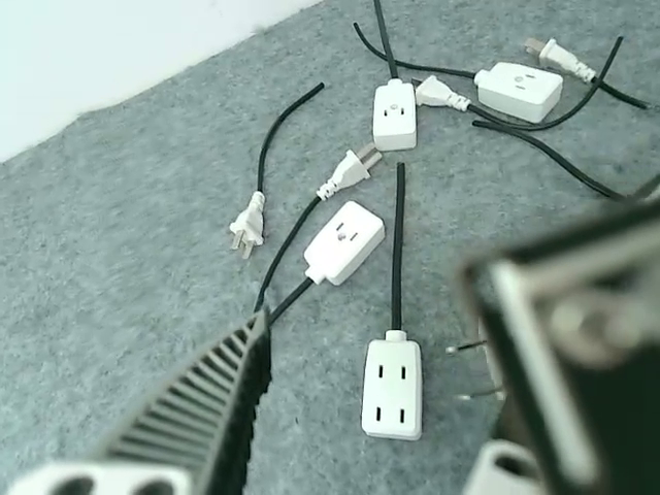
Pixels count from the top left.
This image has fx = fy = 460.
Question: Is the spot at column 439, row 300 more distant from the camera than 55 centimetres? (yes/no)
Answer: No

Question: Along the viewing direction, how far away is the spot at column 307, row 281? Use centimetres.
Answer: 29.5 centimetres

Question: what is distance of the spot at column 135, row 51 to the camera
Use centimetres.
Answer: 41.9 centimetres

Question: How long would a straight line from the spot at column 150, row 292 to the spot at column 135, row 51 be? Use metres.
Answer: 0.228 metres

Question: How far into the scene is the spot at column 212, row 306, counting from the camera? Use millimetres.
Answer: 318 millimetres

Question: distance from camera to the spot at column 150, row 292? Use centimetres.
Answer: 33.9 centimetres

